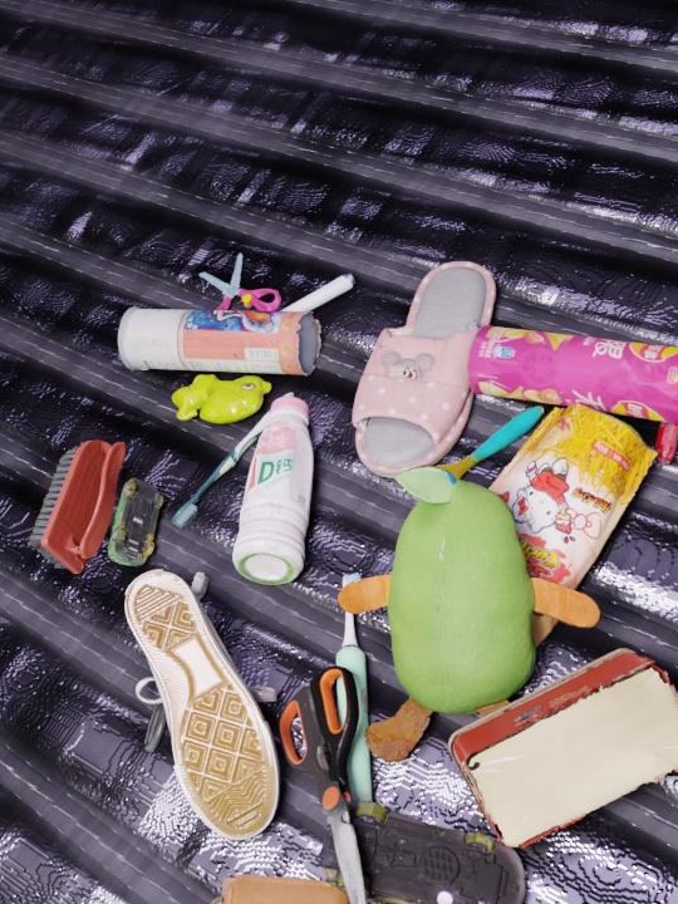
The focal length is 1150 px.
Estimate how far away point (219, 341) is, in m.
1.221
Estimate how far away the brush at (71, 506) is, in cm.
119.5
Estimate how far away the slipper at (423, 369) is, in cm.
116.6
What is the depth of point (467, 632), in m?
0.917
